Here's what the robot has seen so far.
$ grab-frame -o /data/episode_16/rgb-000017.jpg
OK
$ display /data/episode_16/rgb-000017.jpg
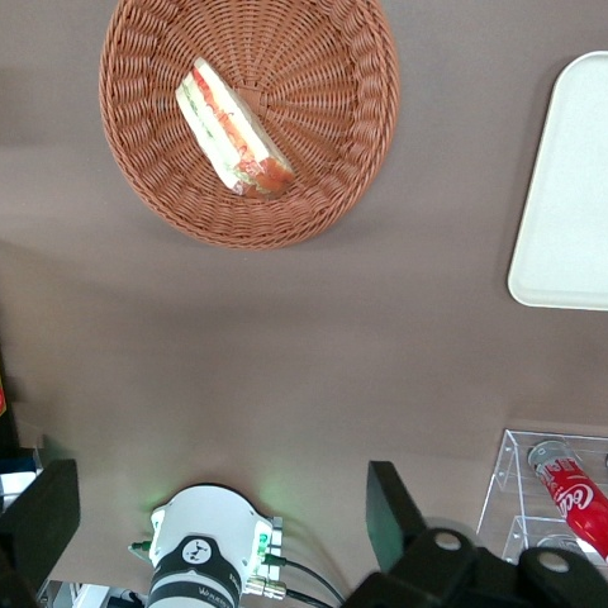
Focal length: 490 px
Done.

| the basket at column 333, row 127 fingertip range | 44 cm |
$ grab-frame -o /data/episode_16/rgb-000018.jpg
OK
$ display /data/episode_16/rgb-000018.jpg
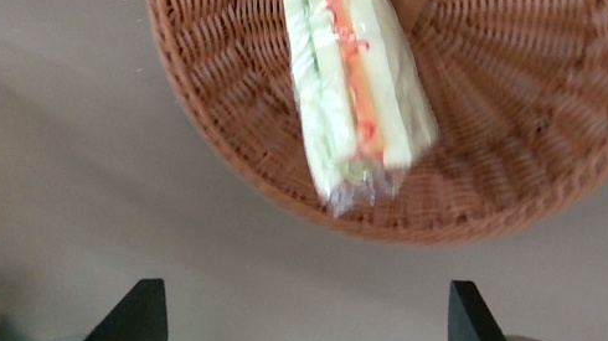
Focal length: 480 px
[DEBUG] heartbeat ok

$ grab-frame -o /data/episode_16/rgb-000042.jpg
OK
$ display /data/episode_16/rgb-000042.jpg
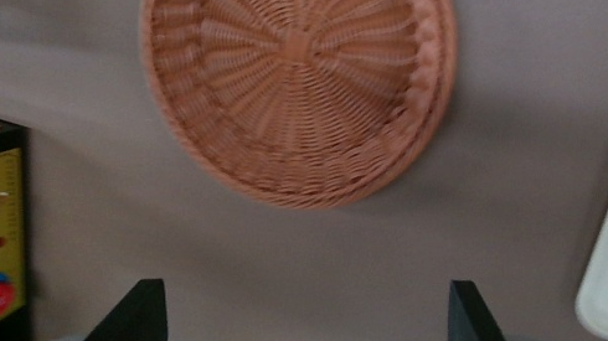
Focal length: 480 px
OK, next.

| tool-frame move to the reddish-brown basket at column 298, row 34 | left 3 cm, up 10 cm and forward 31 cm |
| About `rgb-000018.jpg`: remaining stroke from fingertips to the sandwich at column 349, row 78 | 7 cm |
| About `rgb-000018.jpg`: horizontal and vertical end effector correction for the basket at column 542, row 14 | right 13 cm and up 10 cm |
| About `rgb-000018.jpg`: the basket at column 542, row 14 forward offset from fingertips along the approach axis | 13 cm |
